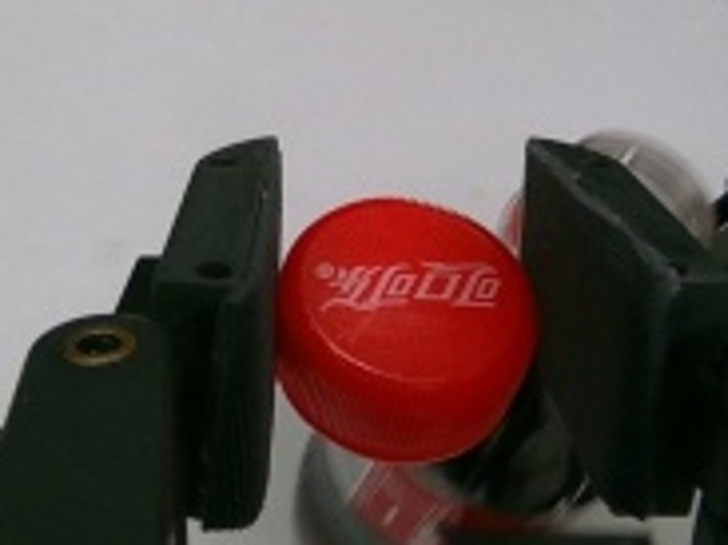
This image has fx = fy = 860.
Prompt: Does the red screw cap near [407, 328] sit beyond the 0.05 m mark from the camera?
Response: Yes

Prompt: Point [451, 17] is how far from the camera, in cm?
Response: 42.5 cm

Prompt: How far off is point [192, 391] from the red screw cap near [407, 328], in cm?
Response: 2.5 cm

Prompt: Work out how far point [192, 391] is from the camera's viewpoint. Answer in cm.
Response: 8.2 cm

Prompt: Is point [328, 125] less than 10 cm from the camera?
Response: No

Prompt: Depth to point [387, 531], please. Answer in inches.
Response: 7.1 in

